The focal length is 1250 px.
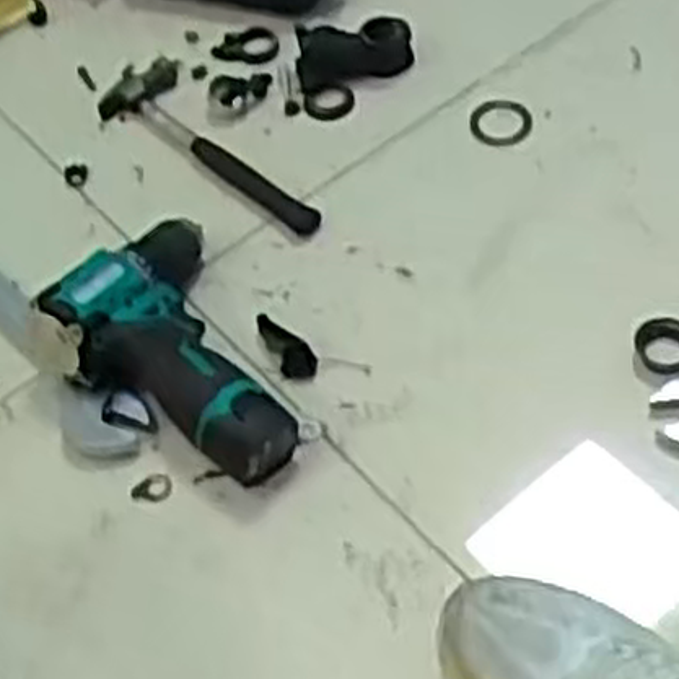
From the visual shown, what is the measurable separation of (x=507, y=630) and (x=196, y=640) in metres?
0.205

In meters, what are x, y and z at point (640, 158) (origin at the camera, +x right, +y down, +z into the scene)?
(0.235, -0.141, 0.962)

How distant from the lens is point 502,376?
33.27 inches

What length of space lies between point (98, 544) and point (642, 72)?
57.8 centimetres

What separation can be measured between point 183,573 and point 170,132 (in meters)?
0.379

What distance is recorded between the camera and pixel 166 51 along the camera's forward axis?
1.057m

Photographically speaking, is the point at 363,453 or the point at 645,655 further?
the point at 363,453

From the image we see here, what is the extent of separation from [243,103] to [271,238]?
5.63 inches

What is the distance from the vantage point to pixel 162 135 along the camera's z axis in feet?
3.314

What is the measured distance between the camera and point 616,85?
1018mm

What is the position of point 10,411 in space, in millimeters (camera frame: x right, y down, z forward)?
(-227, 49, 879)

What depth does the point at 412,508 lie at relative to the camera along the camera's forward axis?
0.796 metres

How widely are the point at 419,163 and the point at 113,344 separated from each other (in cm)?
28.6

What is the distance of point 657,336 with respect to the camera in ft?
2.801

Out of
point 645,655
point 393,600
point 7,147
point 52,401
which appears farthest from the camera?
point 7,147

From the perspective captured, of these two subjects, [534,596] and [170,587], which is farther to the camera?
[170,587]

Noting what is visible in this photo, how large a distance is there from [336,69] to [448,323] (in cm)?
27.0

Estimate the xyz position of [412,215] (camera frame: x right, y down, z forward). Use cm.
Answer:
(5.5, -9.3, 93.9)

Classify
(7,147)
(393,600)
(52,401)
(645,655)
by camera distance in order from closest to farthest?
(645,655), (393,600), (52,401), (7,147)

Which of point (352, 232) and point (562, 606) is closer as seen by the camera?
point (562, 606)

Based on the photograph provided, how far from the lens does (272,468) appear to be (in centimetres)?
81.0

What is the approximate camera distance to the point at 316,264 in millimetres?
926

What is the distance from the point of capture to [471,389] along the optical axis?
84.4cm
